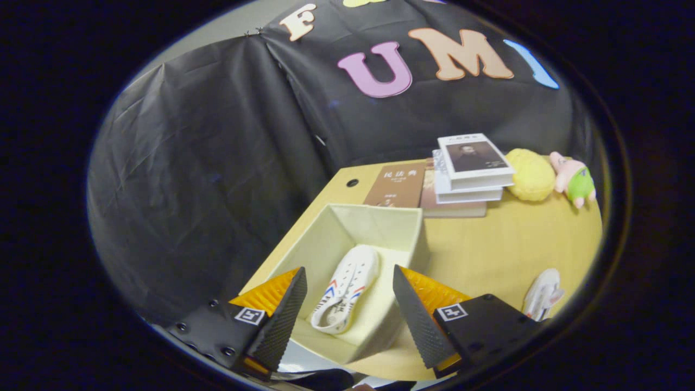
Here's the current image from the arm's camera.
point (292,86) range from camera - 749 millimetres
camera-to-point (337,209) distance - 348 millimetres
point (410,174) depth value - 553 millimetres
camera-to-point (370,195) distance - 551 millimetres
